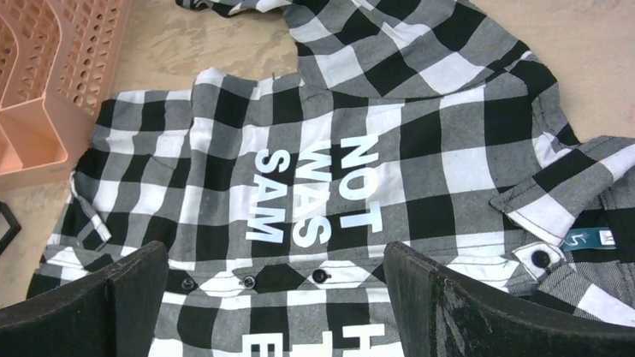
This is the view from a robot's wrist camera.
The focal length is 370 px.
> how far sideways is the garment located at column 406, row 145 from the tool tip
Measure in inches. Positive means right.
+4.5
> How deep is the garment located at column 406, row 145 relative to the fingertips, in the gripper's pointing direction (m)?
0.167
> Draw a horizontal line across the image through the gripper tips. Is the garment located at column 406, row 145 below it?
no
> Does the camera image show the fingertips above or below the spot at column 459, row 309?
above
